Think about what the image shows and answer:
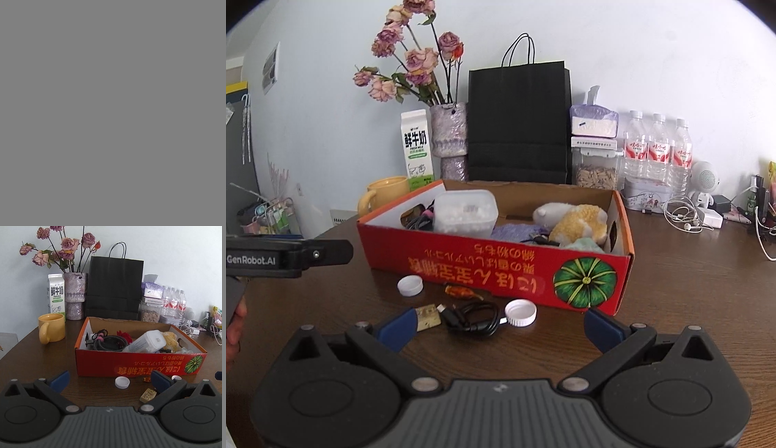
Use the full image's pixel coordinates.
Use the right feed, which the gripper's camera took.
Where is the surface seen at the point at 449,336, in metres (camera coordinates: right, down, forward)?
(-0.048, 0.080, 0.221)

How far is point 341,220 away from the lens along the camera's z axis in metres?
1.16

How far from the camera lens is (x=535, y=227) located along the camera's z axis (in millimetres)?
377

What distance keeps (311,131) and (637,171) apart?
150.0cm

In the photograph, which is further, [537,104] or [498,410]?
[537,104]

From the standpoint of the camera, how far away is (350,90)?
790mm

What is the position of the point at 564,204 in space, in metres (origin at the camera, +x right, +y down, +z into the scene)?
(0.094, -0.065, 0.373)

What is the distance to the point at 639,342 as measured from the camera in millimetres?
73

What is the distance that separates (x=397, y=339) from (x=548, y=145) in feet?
1.77

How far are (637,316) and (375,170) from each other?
1028mm

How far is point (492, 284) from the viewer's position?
26.1 cm

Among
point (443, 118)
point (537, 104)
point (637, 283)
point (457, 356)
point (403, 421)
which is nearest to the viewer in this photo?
point (403, 421)

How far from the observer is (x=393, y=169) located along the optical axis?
2.890ft

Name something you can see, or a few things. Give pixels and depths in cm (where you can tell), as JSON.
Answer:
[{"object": "amber candy", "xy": [461, 293], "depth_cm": 26.3}, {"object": "small tan wrapped block", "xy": [429, 317], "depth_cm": 22.8}, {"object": "white lidded container", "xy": [466, 210], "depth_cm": 25.1}, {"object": "coiled black cable", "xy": [472, 315]}, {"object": "yellow-white plush toy", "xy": [580, 219], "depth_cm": 31.4}]

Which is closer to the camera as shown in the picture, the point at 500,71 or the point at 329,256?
the point at 329,256

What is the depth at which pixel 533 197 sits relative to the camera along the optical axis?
43.4 cm

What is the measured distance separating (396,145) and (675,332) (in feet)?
3.13

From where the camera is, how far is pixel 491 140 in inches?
23.31
